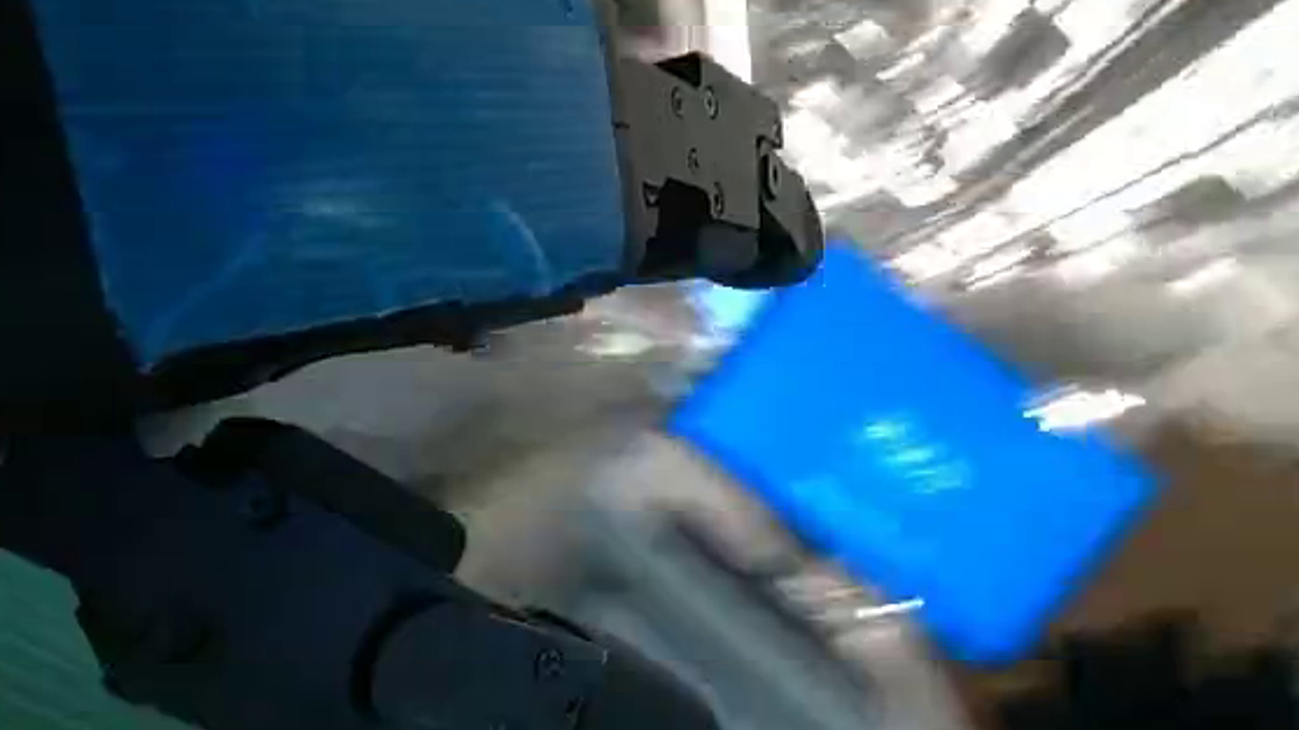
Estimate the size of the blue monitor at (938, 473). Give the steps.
Physical size ≈ 55.3 cm
Opposite edges: (751, 324), (1076, 583)
Size in the image = √((1076 − 751)² + (583 − 324)²) = 416 px
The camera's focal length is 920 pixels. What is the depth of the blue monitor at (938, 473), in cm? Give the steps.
Distance = focal length × physical size ÷ size in the image = 920 × 55.3 ÷ 416 = 122.3 cm
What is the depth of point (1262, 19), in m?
3.002
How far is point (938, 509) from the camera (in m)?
1.228
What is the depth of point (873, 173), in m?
4.821
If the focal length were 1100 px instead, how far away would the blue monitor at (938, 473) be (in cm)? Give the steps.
Distance = focal length × physical size ÷ size in the image = 1100 × 55.3 ÷ 416 = 146.2 cm
